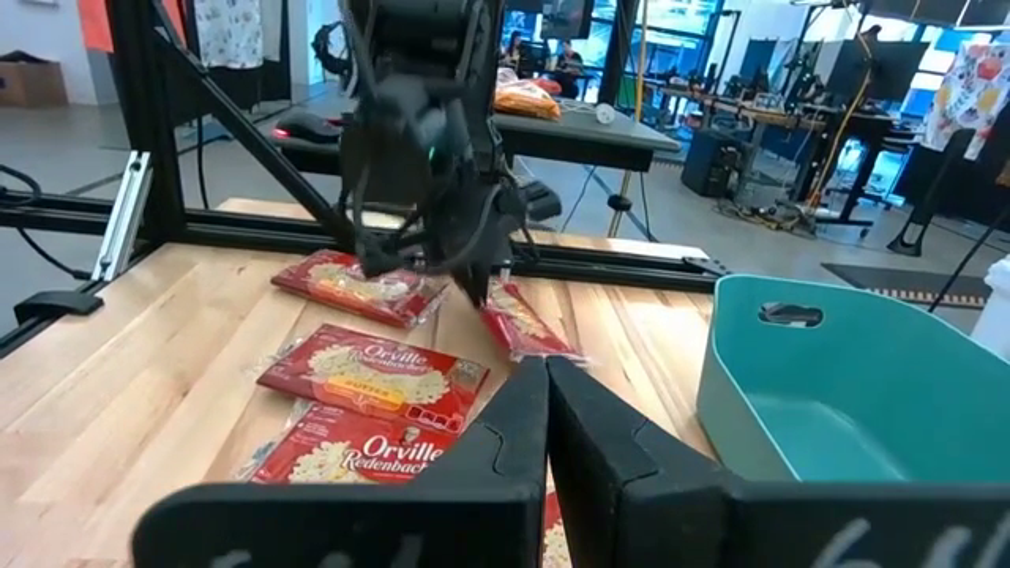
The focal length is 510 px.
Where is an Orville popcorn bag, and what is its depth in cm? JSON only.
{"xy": [341, 447], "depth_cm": 34.6}
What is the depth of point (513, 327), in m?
0.493
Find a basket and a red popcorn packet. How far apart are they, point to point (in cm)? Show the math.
Basket: at (854, 393), depth ≈ 45.0 cm
Red popcorn packet: at (395, 298), depth ≈ 54.1 cm
Difference in the image plane ≈ 43.4 cm
Depth difference = 54.1 − 45.0 = 9.1 cm
Straight-line distance = √(difference in the image plane² + depth difference²) = √(43.4² + 9.1²) = 44.3 cm
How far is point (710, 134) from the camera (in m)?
4.187
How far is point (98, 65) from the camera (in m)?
3.657
